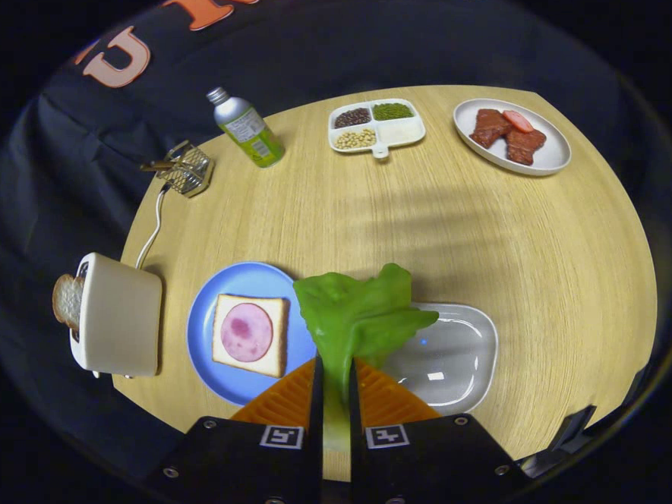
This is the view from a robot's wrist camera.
**Estimate the distance between the camera and the smooth grey tray at pixel (459, 357). In millimetres, please.**
~203 mm

**Estimate the distance between the camera and the round blue plate at pixel (208, 311). In millimetres, please.**
~311 mm

**Estimate the distance between the camera and the point at (273, 160). In millimetres, please.**
~409 mm

**Estimate the distance between the camera and the point at (496, 165). In millimetres, please.**
~277 mm

**Estimate the distance between the camera and the point at (446, 227). In millimetres, please.**
~273 mm

**Estimate the distance between the camera and the point at (184, 275). In millimetres, please.**
~382 mm

**Is the point at (503, 206) more in the foreground than the point at (491, 358)? Return a boolean.**
false

